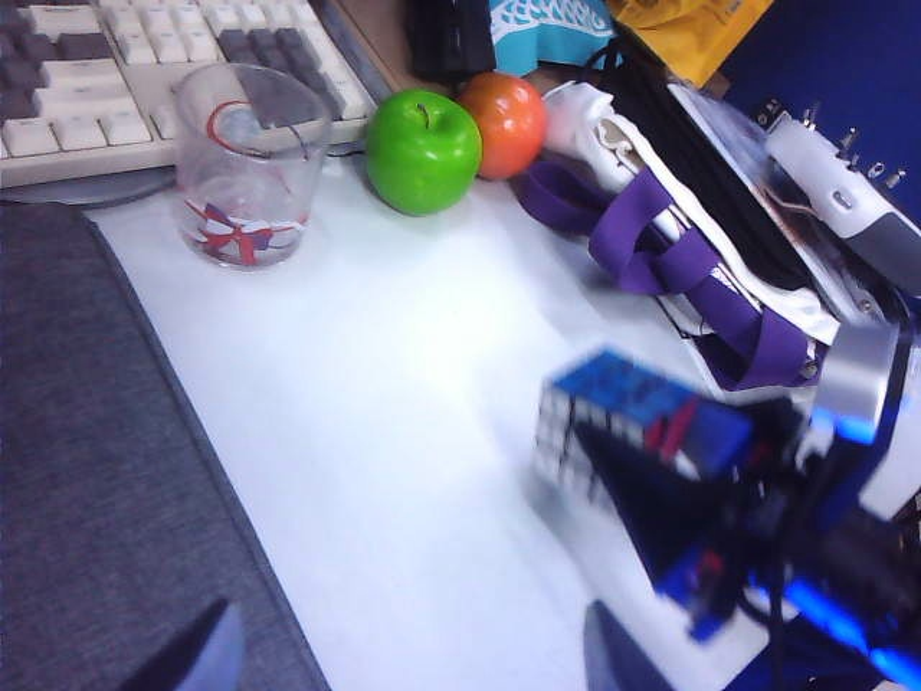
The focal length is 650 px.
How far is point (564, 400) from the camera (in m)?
0.323
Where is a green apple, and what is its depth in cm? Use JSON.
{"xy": [423, 144], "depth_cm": 42.7}
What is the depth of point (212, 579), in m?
0.277
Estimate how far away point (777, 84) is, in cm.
69.8
